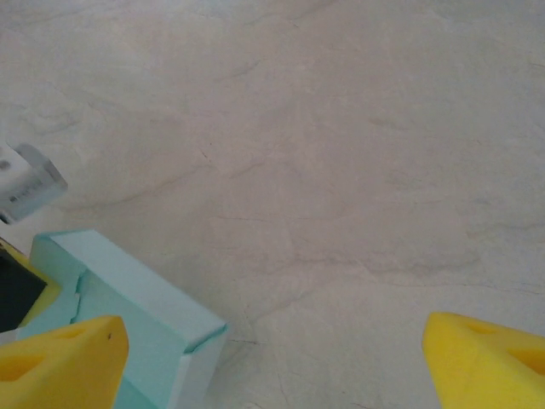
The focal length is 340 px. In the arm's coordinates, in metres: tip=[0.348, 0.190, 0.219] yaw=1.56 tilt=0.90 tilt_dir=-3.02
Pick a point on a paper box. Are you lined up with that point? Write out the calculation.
Paper box: at (176, 338)
Going straight down, the gripper lands at: (313, 349)
Error right in the image ≈ -0.073 m
Error up in the image ≈ 0.003 m
Image right, in the arm's axes = (cos(yaw), sin(yaw)) = (cos(1.56), sin(1.56)) = (0.011, 1.000)
Image up, in the arm's axes = (-sin(yaw), cos(yaw)) = (-1.000, 0.011)
Move = error right × image right + error up × image up = -0.073 × (0.011, 1.000) + 0.003 × (-1.000, 0.011) = (-0.004, -0.073) m
New position = tip + move = (0.348, 0.190) + (-0.004, -0.073) = (0.344, 0.117) m
Length of the move = √((-0.004)² + (-0.073)²) = 0.073 m
Lined up (within 0.02 m)? 0.073 ≥ 0.02, so no
